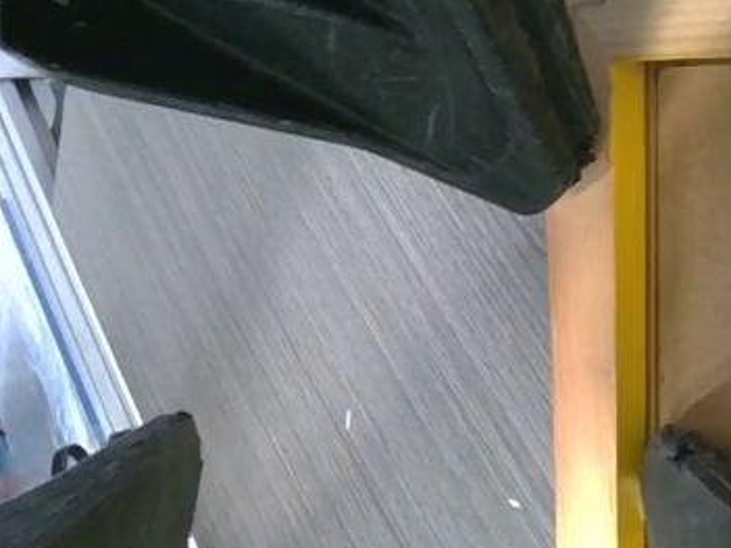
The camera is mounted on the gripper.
depth at pixel (467, 521) (centimeters) = 22
straight-line distance pixel (580, 15) to pixel (394, 142) (centimeters) = 3
Distance (pixel (121, 371), pixel (305, 161)) (centimeters) = 22
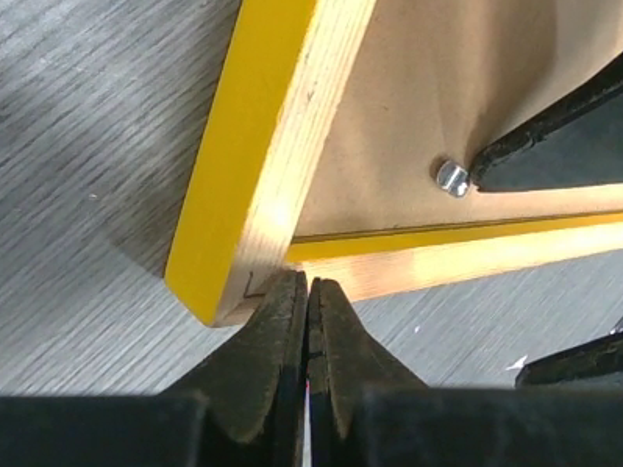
depth at pixel (5, 28) (centimeters) = 10
straight-line distance pixel (42, 289) to pixel (299, 228) (centimeters) = 6
Distance (pixel (334, 270), pixel (519, 217)) (centimeters) = 10
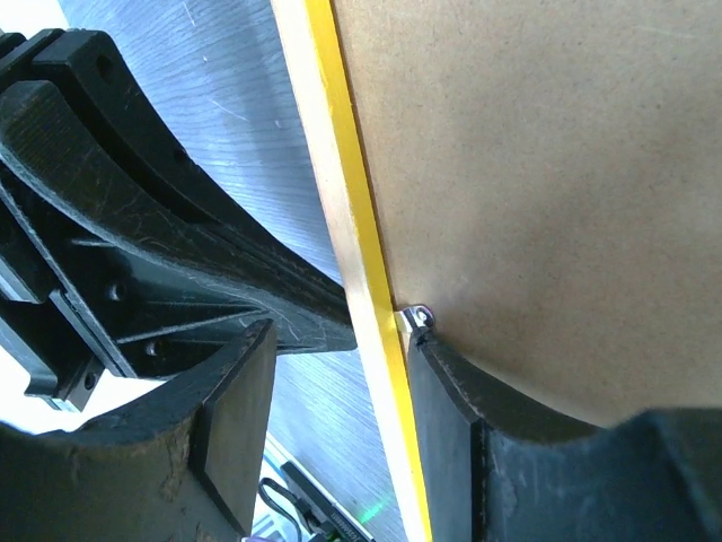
depth at pixel (683, 139) (centimeters) = 7
straight-line distance pixel (542, 27) to pixel (475, 234) (centimeters) = 5
Distance (pixel (323, 370), pixel (208, 507)) (centimeters) = 19
